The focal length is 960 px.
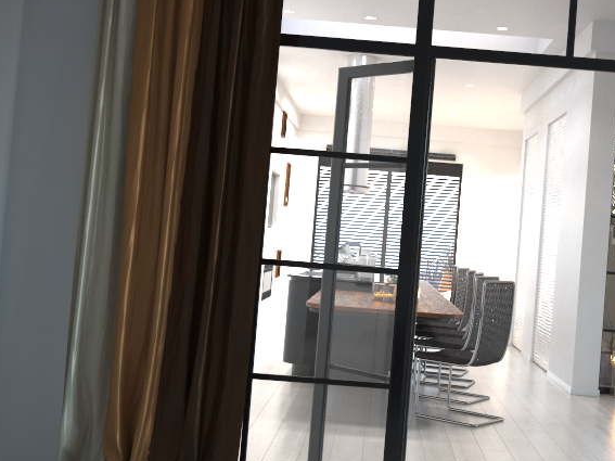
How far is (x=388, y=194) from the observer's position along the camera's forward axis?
4399 mm

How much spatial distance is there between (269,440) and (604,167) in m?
5.12

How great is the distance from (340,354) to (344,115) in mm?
1094

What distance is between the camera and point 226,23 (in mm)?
4184

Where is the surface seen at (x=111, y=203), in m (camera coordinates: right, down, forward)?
(-0.83, -0.12, 4.19)

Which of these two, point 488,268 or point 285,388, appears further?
point 488,268

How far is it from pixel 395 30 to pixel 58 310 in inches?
76.9

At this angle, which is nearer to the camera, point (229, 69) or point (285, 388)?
point (229, 69)

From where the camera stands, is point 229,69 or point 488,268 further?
point 488,268

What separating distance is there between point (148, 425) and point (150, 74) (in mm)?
1488

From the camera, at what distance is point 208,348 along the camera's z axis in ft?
13.4

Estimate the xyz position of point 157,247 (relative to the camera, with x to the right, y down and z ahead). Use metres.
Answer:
(-0.63, 0.07, 4.17)

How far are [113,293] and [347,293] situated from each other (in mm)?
1030

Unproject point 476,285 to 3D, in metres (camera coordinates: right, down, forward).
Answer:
(1.34, 0.44, 7.52)

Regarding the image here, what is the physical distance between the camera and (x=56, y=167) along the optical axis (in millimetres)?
4291

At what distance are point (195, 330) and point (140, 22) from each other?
1.34m

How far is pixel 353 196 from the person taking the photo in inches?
174

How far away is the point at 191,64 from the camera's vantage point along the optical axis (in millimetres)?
4195

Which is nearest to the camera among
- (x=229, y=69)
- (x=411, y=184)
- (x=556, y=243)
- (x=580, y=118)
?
(x=229, y=69)

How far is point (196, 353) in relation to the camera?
4068 mm

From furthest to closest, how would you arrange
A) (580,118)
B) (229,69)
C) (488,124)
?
(488,124) > (580,118) > (229,69)

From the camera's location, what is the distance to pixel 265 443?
4.43 m

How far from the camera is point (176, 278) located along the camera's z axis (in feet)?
13.7
